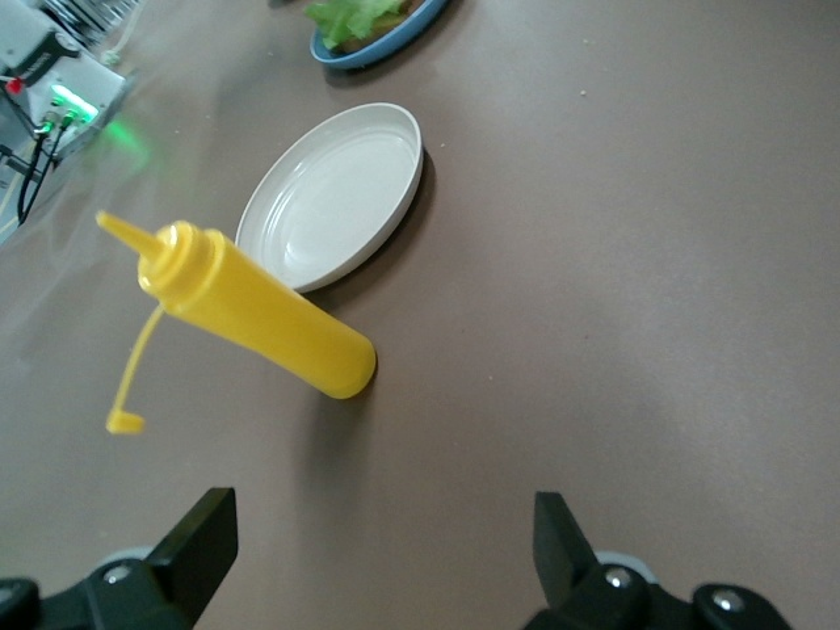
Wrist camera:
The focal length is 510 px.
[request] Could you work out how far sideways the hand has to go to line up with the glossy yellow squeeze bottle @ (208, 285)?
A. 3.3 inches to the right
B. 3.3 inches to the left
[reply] B
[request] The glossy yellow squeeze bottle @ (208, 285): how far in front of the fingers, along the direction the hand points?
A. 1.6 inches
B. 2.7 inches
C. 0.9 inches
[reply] B
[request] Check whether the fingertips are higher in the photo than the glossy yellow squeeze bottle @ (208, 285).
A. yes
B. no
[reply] B
